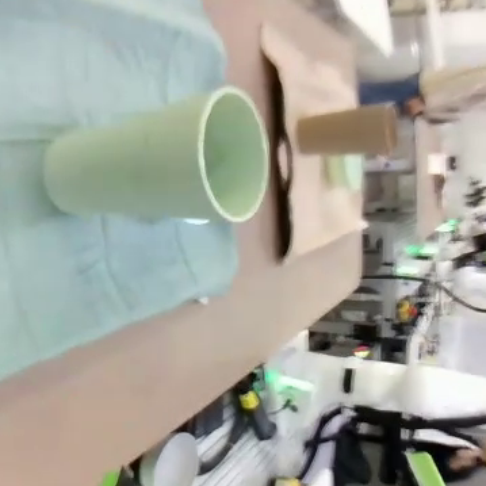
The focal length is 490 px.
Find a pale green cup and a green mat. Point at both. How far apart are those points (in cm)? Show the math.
Pale green cup: at (160, 156), depth ≈ 28.7 cm
Green mat: at (4, 245), depth ≈ 33.5 cm
Difference in the image plane ≈ 13.2 cm
Depth difference = 33.5 - 28.7 = 4.8 cm
Distance = √(difference in the image plane² + depth difference²) = √(13.2² + 4.8²) = 14.0 cm
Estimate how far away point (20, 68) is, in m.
0.324
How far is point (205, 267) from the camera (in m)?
0.545
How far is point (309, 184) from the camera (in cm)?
83.5
